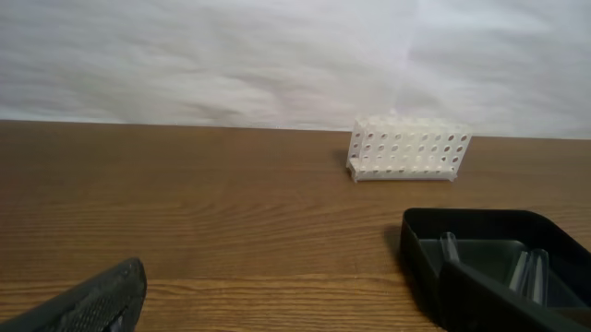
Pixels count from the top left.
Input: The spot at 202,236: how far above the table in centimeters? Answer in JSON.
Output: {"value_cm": 0.0}
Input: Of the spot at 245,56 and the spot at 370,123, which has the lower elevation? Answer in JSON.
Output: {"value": "spot at 370,123"}
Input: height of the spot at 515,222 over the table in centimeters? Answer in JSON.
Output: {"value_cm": 3.1}
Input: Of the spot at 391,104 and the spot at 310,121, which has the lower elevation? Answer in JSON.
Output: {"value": "spot at 310,121"}
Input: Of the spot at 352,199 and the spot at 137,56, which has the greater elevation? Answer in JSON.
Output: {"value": "spot at 137,56"}
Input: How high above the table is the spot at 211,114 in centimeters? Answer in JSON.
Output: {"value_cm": 2.6}
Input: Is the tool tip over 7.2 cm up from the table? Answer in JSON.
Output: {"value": true}
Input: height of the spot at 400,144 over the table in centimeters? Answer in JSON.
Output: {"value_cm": 6.6}
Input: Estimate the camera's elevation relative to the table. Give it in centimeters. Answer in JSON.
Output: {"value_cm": 25.5}
